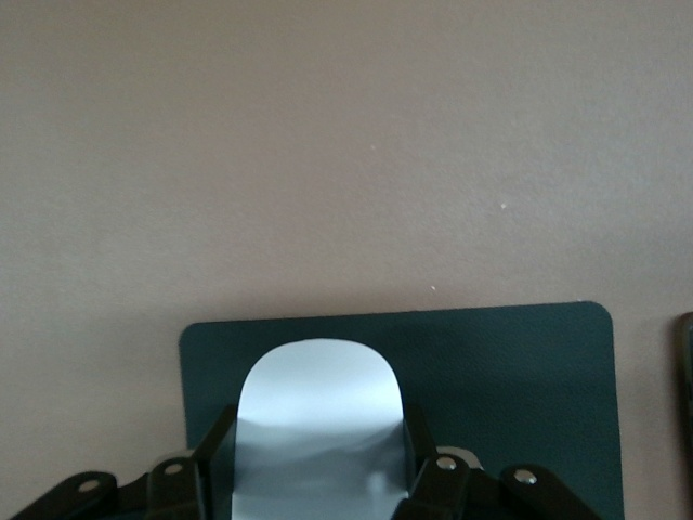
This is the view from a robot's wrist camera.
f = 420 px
Q: Please compute the straight-line distance between the small glossy white oval mouse located at (316, 417) and pixel (211, 399).
A: 9.0cm.
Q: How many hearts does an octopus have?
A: An octopus has three hearts.
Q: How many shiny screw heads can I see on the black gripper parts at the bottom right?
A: There are two shiny screw heads there.
Q: Estimate the distance between the camera and pixel (369, 250).
A: 20.1cm.
Q: From the camera, how far is pixel (211, 399)?
A: 21.1cm.
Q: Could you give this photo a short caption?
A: Gripper at work over a dark green pad
Q: Does the small glossy white oval mouse located at (316, 417) or pixel (457, 108) sit farther from the camera?
A: Pixel (457, 108).
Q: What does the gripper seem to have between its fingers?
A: a smooth white object with a rounded end
